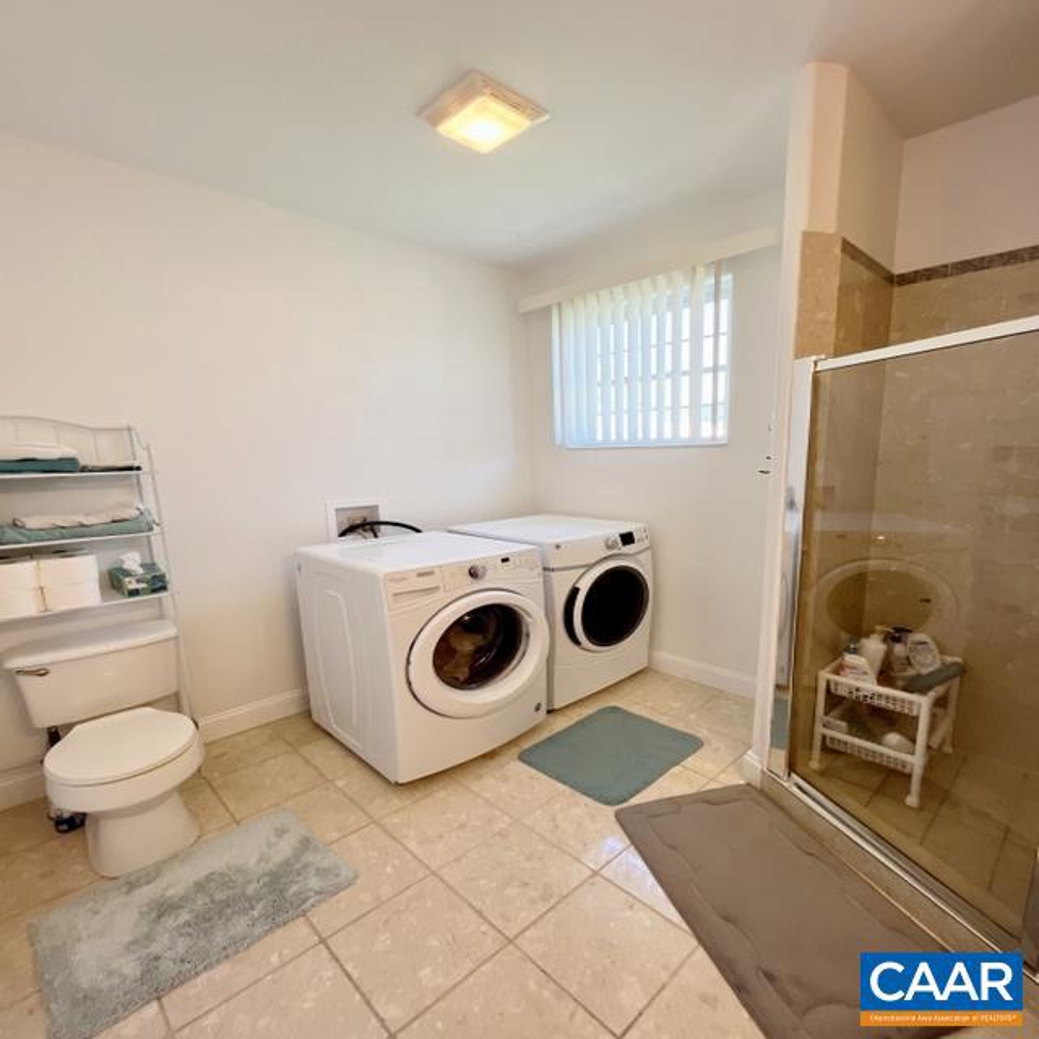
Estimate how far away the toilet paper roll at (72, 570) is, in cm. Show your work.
Endpoints: (37, 571), (99, 568)
Actual span ≈ 19.5 cm
Span in the image = √((99 - 37)² + (571 - 568)²) = 62 px
Focal length ≈ 510 px
Depth = focal length · actual span / span in the image = 510 · 19.5 / 62 = 160.4 cm
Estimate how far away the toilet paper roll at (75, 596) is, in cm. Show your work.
Endpoints: (44, 599), (100, 593)
Actual span ≈ 18.2 cm
Span in the image = √((100 - 44)² + (599 - 593)²) = 56 px
Depth = focal length · actual span / span in the image = 510 · 18.2 / 56 = 165.8 cm
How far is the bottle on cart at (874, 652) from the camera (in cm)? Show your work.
Endpoints: (878, 627), (878, 677)
Actual span ≈ 17.9 cm
Span in the image = 677 - 627 = 50 px
Depth = focal length · actual span / span in the image = 510 · 17.9 / 50 = 182.6 cm
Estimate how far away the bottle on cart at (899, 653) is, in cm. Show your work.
Endpoints: (901, 626), (898, 687)
Actual span ≈ 21.8 cm
Span in the image = √((901 - 898)² + (687 - 626)²) = 61 px
Depth = focal length · actual span / span in the image = 510 · 21.8 / 61 = 182.3 cm
